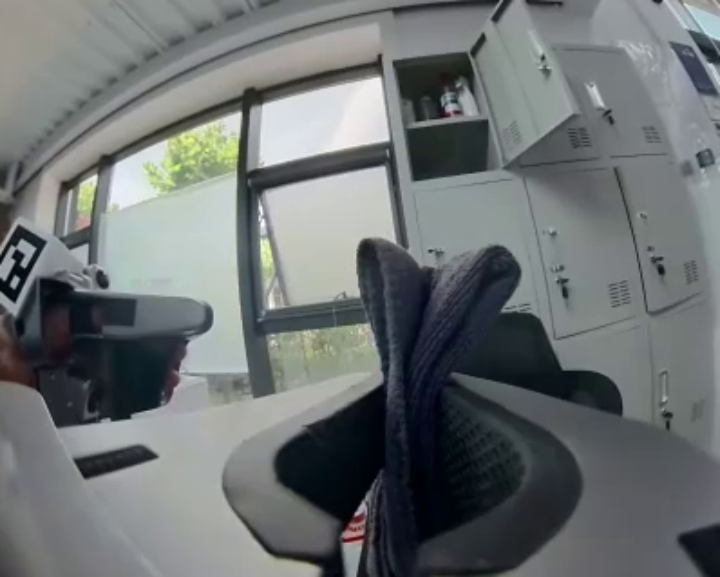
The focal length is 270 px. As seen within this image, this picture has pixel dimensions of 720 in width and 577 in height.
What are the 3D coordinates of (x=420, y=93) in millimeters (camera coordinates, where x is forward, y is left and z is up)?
(791, -194, 677)

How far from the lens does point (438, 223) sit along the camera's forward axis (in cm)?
64.9

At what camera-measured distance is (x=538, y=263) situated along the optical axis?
23.30 inches

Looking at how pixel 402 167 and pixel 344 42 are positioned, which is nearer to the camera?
pixel 402 167

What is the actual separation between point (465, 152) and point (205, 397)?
1.536 metres

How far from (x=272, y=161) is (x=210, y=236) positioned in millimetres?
617

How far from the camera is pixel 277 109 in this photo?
165.0 cm

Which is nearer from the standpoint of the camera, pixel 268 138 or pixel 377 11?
pixel 377 11

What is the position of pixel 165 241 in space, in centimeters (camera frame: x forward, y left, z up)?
(180.0, 139.3, 28.3)

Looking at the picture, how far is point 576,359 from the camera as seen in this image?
0.562 metres

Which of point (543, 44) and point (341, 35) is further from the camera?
point (341, 35)

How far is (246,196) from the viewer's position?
156.9 cm

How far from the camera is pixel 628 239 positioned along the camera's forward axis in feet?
1.729

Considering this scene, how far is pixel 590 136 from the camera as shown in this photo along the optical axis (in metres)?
0.542

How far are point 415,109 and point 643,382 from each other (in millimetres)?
1105

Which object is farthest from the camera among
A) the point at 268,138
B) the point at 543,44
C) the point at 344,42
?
the point at 268,138

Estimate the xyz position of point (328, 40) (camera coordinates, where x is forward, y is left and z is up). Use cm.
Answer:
(126.1, 25.2, 145.3)

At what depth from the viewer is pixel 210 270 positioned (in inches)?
66.66

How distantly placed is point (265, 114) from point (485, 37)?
5.285 feet

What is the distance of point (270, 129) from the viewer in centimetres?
165.9

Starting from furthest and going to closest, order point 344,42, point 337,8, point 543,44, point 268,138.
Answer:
point 268,138
point 344,42
point 337,8
point 543,44

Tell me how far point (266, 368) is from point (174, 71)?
6.713 feet

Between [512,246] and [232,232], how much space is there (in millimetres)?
1589
